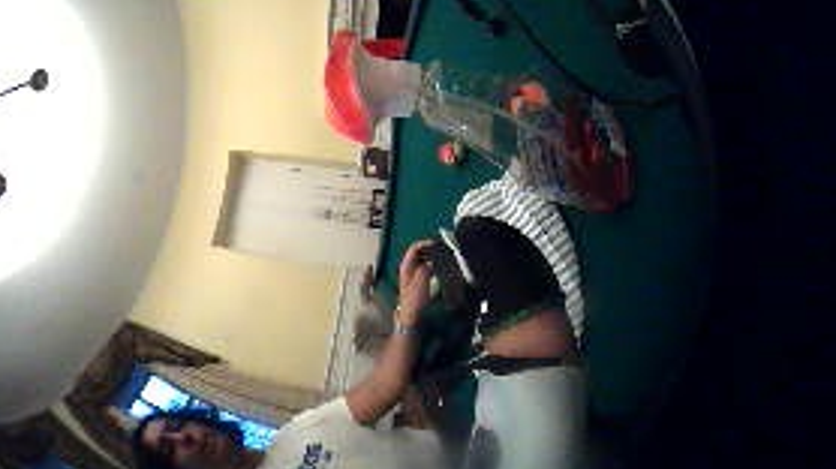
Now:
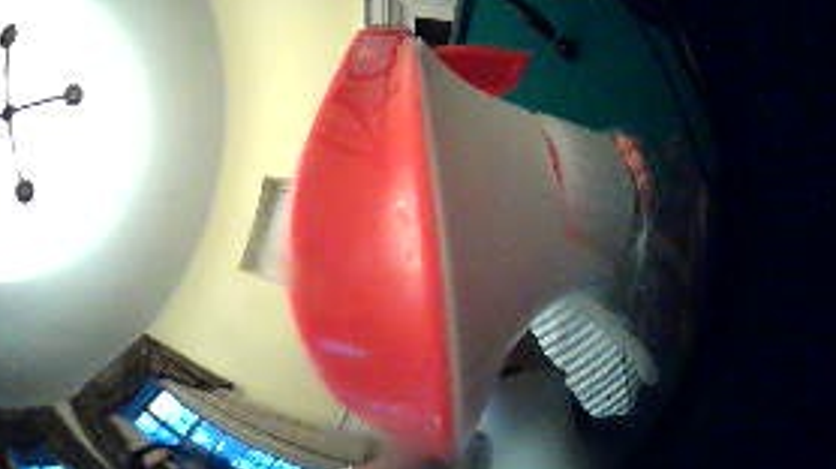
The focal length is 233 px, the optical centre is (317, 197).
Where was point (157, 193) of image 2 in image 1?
[125, 175]
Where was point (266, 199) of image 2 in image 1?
[234, 173]
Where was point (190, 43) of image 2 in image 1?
[153, 19]
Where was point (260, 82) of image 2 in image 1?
[224, 56]
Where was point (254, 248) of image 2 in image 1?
[225, 223]
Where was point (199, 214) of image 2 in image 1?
[169, 193]
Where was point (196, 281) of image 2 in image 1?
[172, 260]
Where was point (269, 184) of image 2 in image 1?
[235, 160]
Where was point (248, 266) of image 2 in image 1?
[221, 241]
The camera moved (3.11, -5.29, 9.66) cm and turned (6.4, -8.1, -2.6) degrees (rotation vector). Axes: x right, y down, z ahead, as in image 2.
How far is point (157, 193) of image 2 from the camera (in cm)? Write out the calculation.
In image 1: (125, 175)
Lens distortion: too large to triangulate
Depth ≈ 296.0 cm
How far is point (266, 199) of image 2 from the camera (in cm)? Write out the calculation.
In image 1: (234, 173)
Lens distortion: small
Corrected for the turn = (234, 173) rotated by (-6.4, 8.1, 2.6) degrees = (270, 197)
Disparity in x = 270 − 266 = 4 px, too small to triangulate
Depth ≈ 362.2 cm
